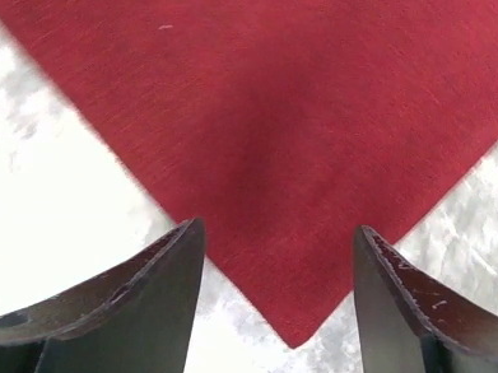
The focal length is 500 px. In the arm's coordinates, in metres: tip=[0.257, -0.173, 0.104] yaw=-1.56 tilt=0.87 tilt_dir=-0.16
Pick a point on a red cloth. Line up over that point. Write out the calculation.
Red cloth: pixel (299, 46)
Spot straight below the gripper: (247, 208)
Gap right in the image ≈ 0.024 m
Gap up in the image ≈ 0.077 m
Image right, in the arm's axes = (cos(yaw), sin(yaw)) = (cos(-1.56), sin(-1.56)) = (0.011, -1.000)
Image up, in the arm's axes = (-sin(yaw), cos(yaw)) = (1.000, 0.011)
Move = gap right × image right + gap up × image up = 0.024 × (0.011, -1.000) + 0.077 × (1.000, 0.011) = (0.077, -0.023) m
New position = tip + move = (0.257, -0.173) + (0.077, -0.023) = (0.334, -0.196) m
Length of the move = √(0.077² + (-0.023)²) = 0.080 m
Lined up to begin with (within 0.02 m)? 0.080 ≥ 0.02, so no
